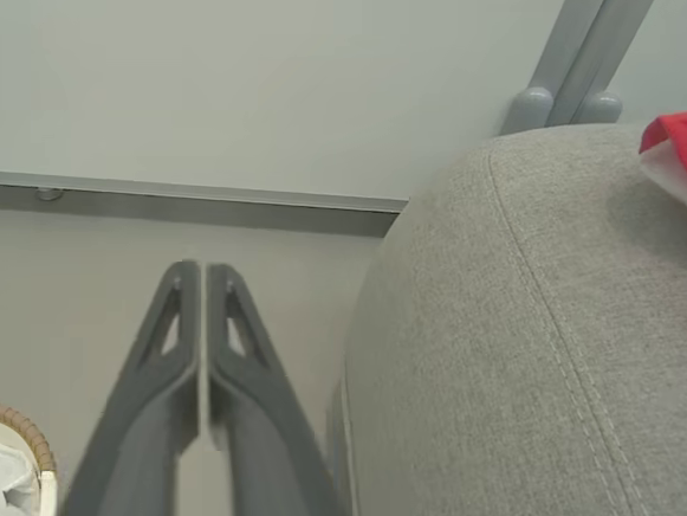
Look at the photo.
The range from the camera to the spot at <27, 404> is 21 inches.
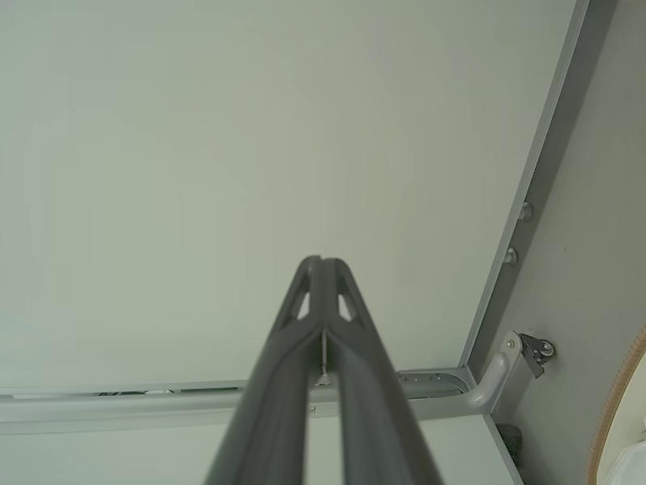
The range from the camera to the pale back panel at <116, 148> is 23 inches.
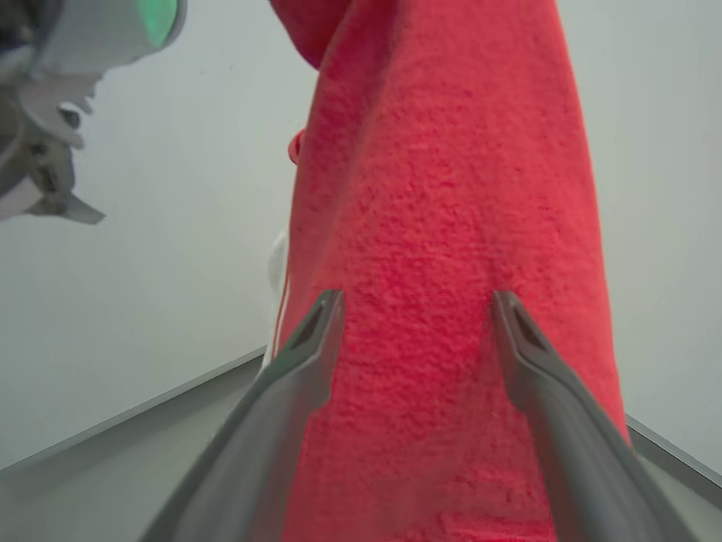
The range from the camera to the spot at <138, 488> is 21 inches.
